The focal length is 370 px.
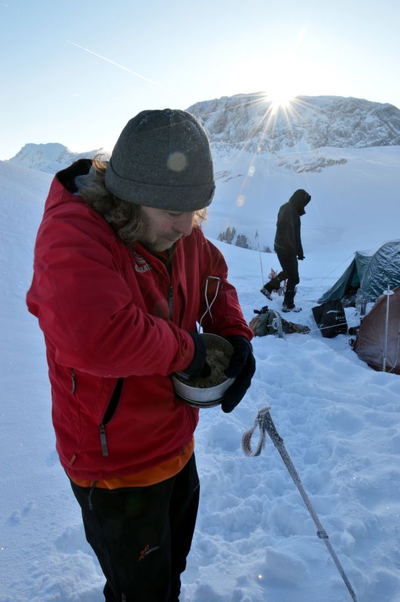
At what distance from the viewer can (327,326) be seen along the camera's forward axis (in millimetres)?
6207

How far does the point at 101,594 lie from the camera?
1683mm

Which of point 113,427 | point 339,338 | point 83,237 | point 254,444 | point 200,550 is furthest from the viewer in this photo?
point 339,338

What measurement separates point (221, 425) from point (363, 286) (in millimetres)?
5258

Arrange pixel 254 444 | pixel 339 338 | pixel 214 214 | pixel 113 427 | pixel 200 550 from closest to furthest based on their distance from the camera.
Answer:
pixel 113 427 < pixel 200 550 < pixel 254 444 < pixel 339 338 < pixel 214 214

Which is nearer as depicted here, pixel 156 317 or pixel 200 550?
pixel 156 317

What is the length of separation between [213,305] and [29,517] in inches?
60.7

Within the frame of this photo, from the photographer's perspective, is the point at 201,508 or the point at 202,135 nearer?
the point at 202,135

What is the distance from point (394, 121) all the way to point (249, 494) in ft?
302

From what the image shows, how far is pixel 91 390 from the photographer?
1.10 metres

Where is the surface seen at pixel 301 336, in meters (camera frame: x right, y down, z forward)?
(1.54, 0.54, 5.57)

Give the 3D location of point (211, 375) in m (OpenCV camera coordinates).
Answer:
(0.05, 0.30, 1.45)

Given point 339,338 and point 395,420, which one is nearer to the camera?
point 395,420

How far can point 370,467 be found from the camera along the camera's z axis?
101 inches

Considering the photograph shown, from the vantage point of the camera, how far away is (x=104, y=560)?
4.35 ft

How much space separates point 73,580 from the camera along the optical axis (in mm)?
1706

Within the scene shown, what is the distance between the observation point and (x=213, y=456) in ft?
8.96

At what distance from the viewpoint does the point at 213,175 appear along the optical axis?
130 cm

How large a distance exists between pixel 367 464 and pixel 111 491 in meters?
2.09

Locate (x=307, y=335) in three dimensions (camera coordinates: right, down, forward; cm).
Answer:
(164, 53, 564)

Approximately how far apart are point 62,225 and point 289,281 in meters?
6.74

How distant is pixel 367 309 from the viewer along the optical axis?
6.98 metres

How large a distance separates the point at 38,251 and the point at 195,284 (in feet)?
2.18
